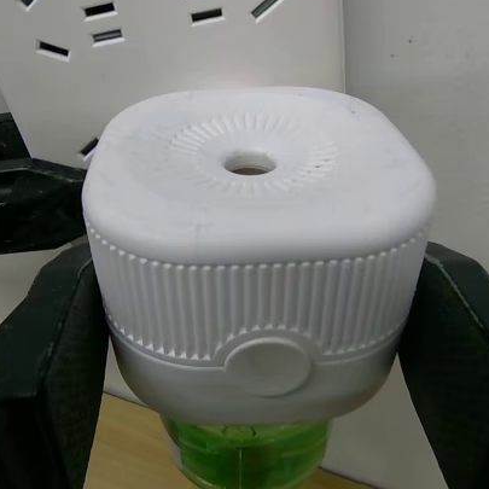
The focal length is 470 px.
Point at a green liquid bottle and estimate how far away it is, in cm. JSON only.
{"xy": [232, 455], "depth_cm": 9.7}
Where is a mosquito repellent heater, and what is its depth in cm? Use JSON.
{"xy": [258, 216], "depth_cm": 6.6}
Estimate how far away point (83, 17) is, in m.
0.107
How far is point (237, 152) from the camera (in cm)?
8.6
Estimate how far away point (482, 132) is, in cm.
14.6
